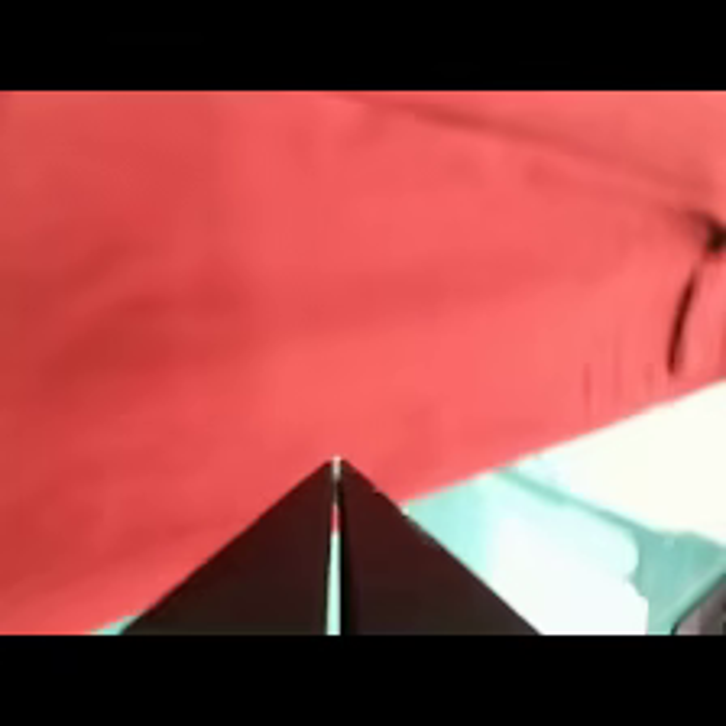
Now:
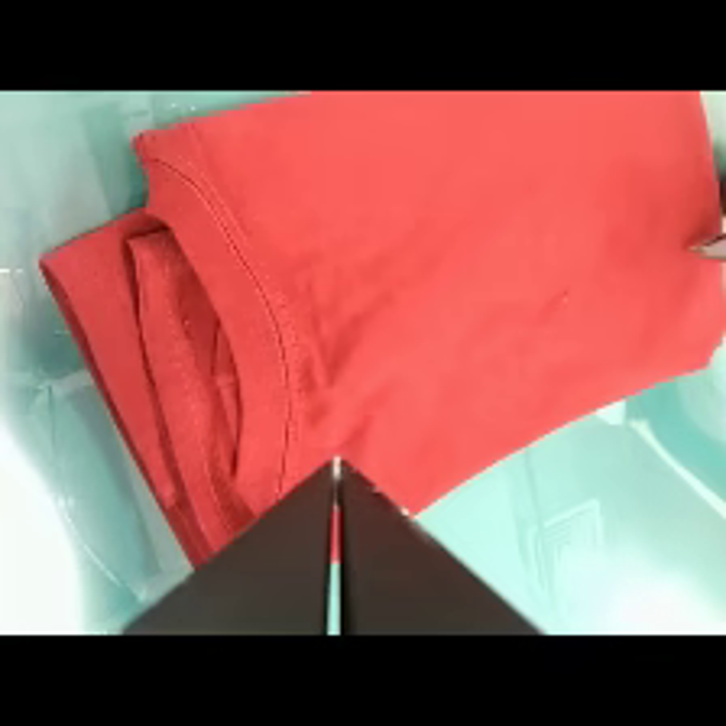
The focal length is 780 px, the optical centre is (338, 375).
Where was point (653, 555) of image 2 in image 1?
[533, 573]
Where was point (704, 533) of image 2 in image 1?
[580, 546]
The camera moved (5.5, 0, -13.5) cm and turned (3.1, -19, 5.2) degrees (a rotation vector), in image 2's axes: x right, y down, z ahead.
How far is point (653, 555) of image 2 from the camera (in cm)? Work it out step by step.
Same point in image 1: (533, 573)
Lens distortion: small
With the camera's turn undone = (533, 573) rotated by (-3.1, 19, -5.2) degrees = (875, 620)
Shift in x = 875 - 653 = 222 px
Pixels from centre = 875 - 338 = 537 px
Depth = (focal length * move right - pixels from centre * move ahead) / shift = (780 * 5.5 - 537 * (-13.5)) / 222 = (4290 - (-7249.5)) / 222 = 11539.5 / 222 = 52.0 cm
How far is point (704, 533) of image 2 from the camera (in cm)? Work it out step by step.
Same point in image 1: (580, 546)
Lens distortion: small
With the camera's turn undone = (580, 546) rotated by (-3.1, 19, -5.2) degrees = (937, 587)
Shift in x = 937 - 704 = 233 px
Pixels from centre = 937 - 338 = 599 px
Depth = (focal length * move right - pixels from centre * move ahead) / shift = (780 * 5.5 - 599 * (-13.5)) / 233 = (4290 - (-8086.5)) / 233 = 12376.5 / 233 = 53.1 cm
